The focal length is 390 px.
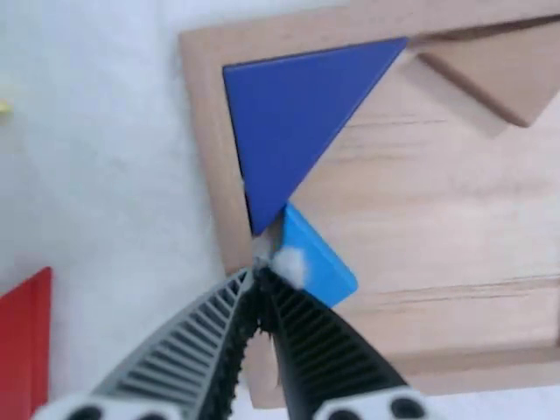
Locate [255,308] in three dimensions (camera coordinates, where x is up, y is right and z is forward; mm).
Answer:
(-29, -8, 118)

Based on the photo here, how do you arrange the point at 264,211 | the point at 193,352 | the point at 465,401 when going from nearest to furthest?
the point at 193,352
the point at 264,211
the point at 465,401

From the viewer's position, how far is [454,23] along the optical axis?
0.334 ft

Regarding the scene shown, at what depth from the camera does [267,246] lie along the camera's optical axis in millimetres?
127

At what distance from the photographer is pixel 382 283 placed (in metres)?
0.130

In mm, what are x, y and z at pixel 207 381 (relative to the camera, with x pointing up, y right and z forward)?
(-36, -15, 83)

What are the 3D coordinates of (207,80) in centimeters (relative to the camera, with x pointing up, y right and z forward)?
(3.5, -1.9, 10.7)

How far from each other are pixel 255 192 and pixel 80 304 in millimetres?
76

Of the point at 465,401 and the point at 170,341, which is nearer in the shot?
the point at 170,341

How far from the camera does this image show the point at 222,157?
0.112 meters

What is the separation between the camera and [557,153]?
0.117 metres

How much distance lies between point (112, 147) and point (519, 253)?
0.431 ft

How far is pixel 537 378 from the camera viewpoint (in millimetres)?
131

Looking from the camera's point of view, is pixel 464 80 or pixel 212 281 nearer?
pixel 464 80

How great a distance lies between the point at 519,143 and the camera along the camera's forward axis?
0.382 feet

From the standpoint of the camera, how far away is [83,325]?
0.456ft

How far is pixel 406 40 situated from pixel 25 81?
0.108 metres

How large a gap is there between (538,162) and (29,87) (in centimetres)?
15.2

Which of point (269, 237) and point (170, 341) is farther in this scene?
point (269, 237)

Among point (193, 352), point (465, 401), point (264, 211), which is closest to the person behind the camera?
point (193, 352)

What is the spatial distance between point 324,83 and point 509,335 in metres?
0.104

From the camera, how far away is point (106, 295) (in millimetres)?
136
